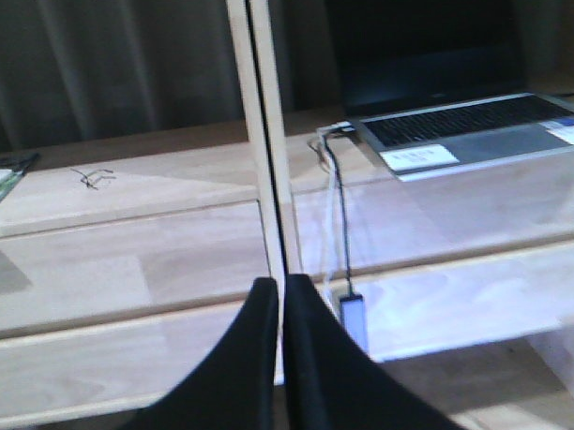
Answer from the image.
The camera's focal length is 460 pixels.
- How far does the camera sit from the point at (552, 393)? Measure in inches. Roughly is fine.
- 42 inches
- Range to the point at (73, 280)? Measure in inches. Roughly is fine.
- 24 inches
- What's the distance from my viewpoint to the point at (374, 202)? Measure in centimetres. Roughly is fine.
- 62 centimetres
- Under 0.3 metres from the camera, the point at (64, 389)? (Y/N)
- N
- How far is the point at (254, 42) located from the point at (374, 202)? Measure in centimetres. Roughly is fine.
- 26 centimetres
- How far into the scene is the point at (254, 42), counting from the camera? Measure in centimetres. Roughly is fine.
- 51 centimetres
